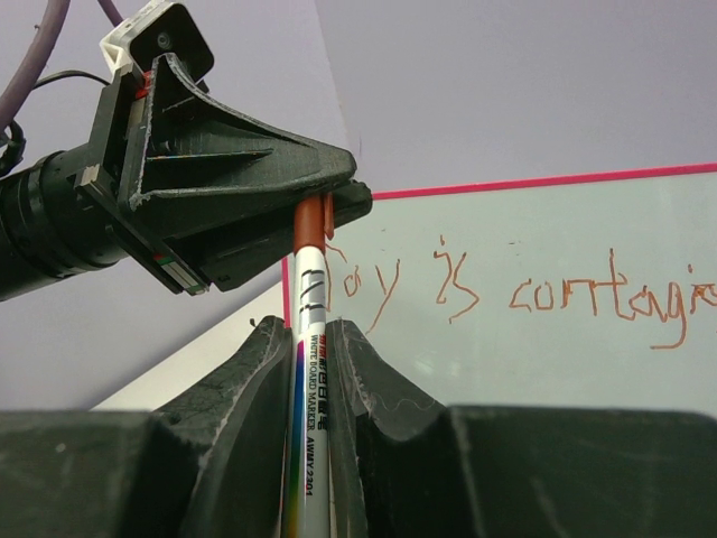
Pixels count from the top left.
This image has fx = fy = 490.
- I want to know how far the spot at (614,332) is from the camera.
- Looks like 36.0 cm.
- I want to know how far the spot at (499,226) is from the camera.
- Looks like 38.5 cm.
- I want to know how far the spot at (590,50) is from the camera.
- Looks like 58.9 cm.
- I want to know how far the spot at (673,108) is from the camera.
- Looks like 56.7 cm.
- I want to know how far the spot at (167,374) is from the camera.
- Looks like 69.5 cm.
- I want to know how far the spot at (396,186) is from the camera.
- Looks like 91.2 cm.
